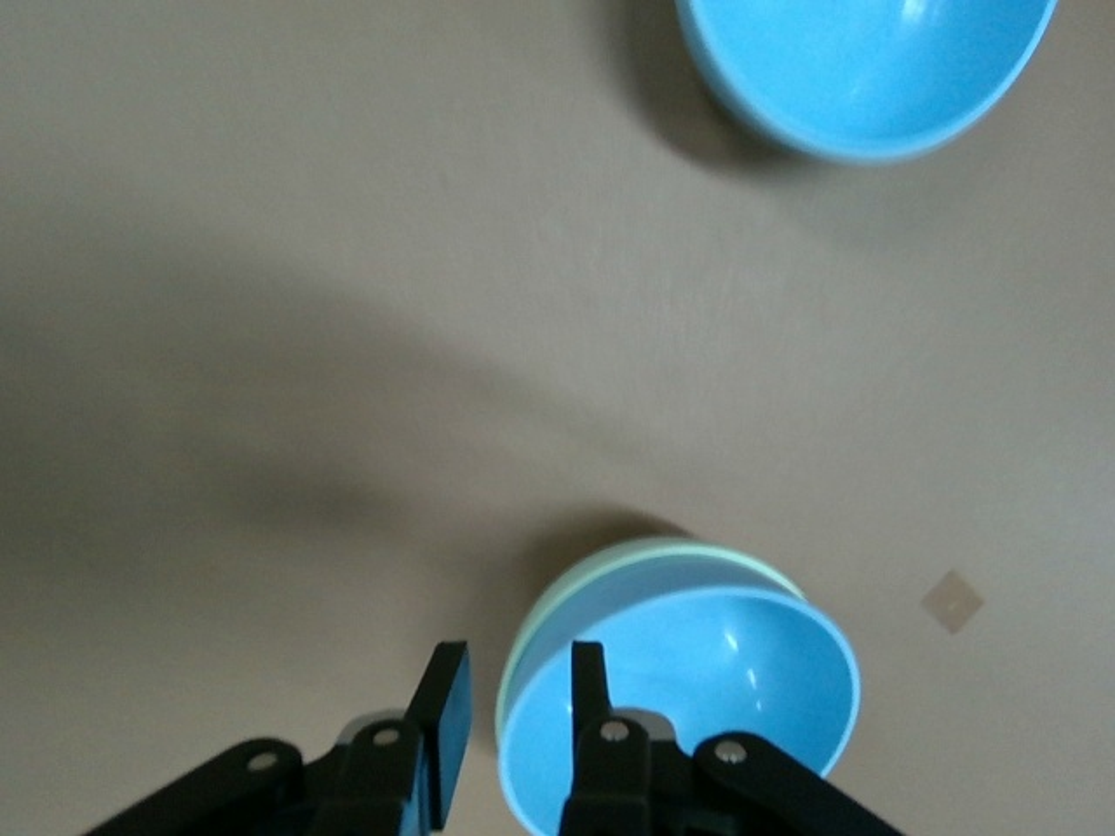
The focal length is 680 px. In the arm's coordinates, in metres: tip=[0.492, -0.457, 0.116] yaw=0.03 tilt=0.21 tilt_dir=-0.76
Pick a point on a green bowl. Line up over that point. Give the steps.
Green bowl: at (568, 586)
Spot straight below the gripper: (494, 504)
Gap right in the image: about 0.024 m
Gap up in the image: about -0.016 m
Image right, in the arm's axes = (cos(yaw), sin(yaw)) = (cos(0.03), sin(0.03)) = (1.000, 0.030)
Image up, in the arm's axes = (-sin(yaw), cos(yaw)) = (-0.030, 1.000)
Move = gap right * image right + gap up * image up = 0.024 * (1.000, 0.030) + (-0.016) * (-0.030, 1.000) = (0.024, -0.015) m
New position = tip + move = (0.492, -0.457) + (0.024, -0.015) = (0.516, -0.472) m
Distance to move = sqrt(0.024^2 + (-0.015)^2) = 0.028 m
Lined up before moving (within 0.02 m)? 0.028 >= 0.02, so no
